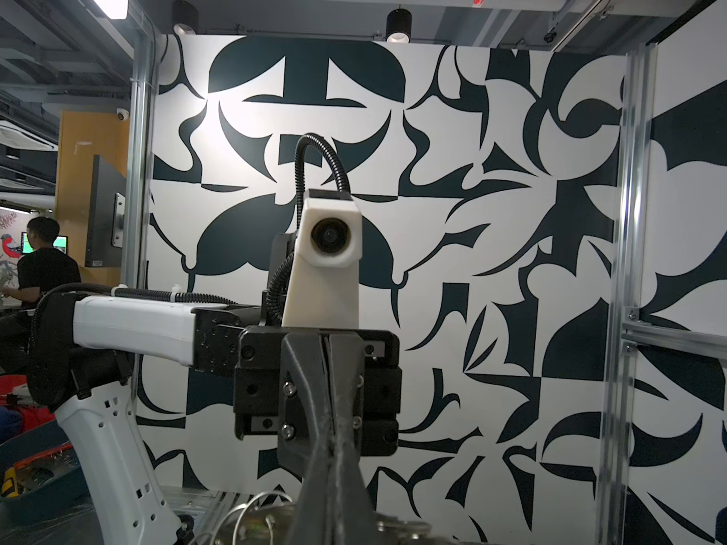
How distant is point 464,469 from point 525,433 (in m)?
0.15

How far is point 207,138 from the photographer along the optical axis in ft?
2.08

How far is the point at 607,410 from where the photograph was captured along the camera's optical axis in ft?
2.25

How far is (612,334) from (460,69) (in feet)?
1.99

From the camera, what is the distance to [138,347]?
0.987 ft

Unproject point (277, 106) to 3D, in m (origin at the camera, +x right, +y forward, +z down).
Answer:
(-0.188, 0.645, -0.335)

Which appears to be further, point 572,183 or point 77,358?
point 572,183

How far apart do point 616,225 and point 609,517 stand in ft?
1.83

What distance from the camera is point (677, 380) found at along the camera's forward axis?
1.942 ft

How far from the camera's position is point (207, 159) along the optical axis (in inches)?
24.91

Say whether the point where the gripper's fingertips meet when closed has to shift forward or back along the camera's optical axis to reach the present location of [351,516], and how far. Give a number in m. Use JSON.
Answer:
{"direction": "back", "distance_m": 0.028}

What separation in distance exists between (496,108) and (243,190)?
563 millimetres

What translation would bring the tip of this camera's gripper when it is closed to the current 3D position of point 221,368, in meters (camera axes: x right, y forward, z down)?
(-0.120, 0.175, 0.031)

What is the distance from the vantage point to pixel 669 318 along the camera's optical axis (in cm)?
61.1

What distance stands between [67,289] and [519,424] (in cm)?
82.3

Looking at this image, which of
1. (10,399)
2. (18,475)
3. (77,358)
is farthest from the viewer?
(10,399)

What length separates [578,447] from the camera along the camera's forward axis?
2.272 ft

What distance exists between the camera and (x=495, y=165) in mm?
682

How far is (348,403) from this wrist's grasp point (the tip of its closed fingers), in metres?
0.04

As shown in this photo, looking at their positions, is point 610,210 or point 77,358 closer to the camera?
point 77,358

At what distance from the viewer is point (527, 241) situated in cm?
68.8

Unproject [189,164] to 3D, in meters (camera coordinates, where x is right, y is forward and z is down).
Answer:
(-0.380, 0.630, -0.220)

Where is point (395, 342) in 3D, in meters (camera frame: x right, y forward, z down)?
(0.020, 0.205, 0.044)

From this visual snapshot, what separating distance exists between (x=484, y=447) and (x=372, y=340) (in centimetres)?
62.2

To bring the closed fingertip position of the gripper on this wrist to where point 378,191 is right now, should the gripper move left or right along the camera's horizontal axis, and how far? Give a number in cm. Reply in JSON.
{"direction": "right", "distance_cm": 3.7}

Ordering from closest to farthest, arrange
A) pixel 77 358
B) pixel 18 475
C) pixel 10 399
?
pixel 77 358
pixel 18 475
pixel 10 399

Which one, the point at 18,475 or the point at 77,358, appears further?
the point at 18,475
